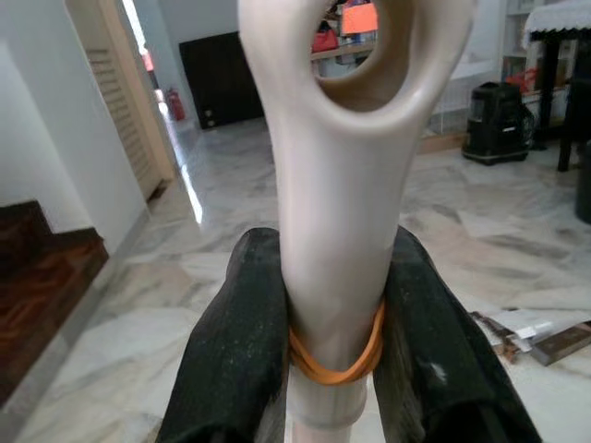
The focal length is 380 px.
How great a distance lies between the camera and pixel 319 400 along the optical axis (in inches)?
3.42

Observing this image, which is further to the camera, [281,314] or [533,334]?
[533,334]

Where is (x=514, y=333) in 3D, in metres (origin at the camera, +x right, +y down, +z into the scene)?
(0.551, 0.288, 0.952)

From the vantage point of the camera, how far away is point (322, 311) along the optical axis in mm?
69

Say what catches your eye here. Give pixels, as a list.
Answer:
- orange rubber band (332, 377)

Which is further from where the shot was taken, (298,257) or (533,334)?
(533,334)

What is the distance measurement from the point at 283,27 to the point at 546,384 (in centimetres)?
109.9

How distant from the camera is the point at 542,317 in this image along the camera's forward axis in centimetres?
104.5

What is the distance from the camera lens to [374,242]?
63 millimetres

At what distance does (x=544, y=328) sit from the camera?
958 mm

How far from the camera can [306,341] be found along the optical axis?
2.83 inches

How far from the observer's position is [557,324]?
1.026 m

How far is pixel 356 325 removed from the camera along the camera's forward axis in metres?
0.071

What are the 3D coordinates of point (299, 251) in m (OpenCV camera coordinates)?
(0.000, 0.005, 0.065)
